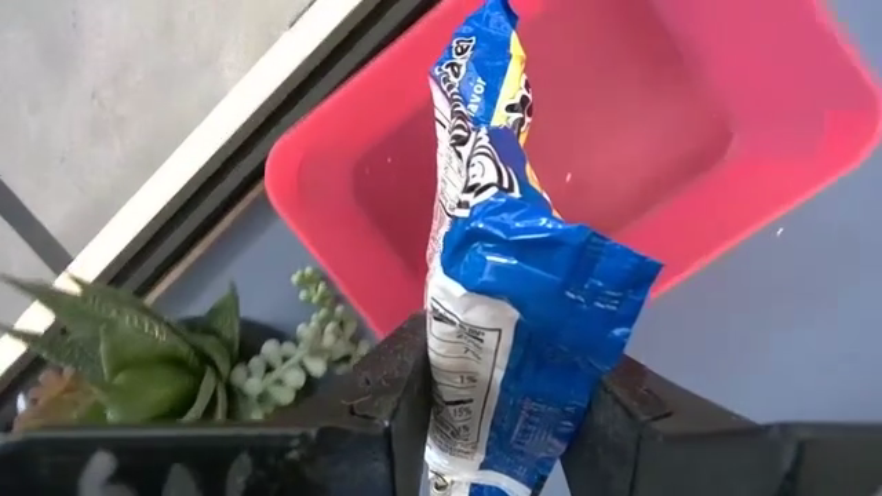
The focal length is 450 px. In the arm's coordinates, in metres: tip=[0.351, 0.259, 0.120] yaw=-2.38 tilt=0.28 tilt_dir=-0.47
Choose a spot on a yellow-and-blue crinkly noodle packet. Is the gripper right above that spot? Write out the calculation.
Yellow-and-blue crinkly noodle packet: at (513, 281)
Going straight down, the gripper lands at: (485, 329)
Gap right in the image ≈ 0.004 m
Gap up in the image ≈ 0.019 m
Image right, in the arm's axes = (cos(yaw), sin(yaw)) = (cos(-2.38), sin(-2.38)) = (-0.724, -0.690)
Image up, in the arm's axes = (-sin(yaw), cos(yaw)) = (0.690, -0.724)
Move = gap right × image right + gap up × image up = 0.004 × (-0.724, -0.690) + 0.019 × (0.690, -0.724) = (0.010, -0.017) m
New position = tip + move = (0.351, 0.259) + (0.010, -0.017) = (0.361, 0.242) m
Length of the move = √(0.010² + (-0.017)²) = 0.01972 m
Lined up (within 0.02 m)? 0.01972 < 0.02, so yes
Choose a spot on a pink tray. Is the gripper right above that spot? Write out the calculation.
Pink tray: at (717, 124)
Going straight down, the gripper lands at: (485, 329)
Gap right in the image ≈ 0.104 m
Gap up in the image ≈ 0.069 m
Image right, in the arm's axes = (cos(yaw), sin(yaw)) = (cos(-2.38), sin(-2.38)) = (-0.724, -0.690)
Image up, in the arm's axes = (-sin(yaw), cos(yaw)) = (0.690, -0.724)
Move = gap right × image right + gap up × image up = 0.104 × (-0.724, -0.690) + 0.069 × (0.690, -0.724) = (-0.028, -0.122) m
New position = tip + move = (0.351, 0.259) + (-0.028, -0.122) = (0.323, 0.137) m
Length of the move = √((-0.028)² + (-0.122)²) = 0.125 m
Lined up (within 0.02 m)? 0.125 ≥ 0.02, so no
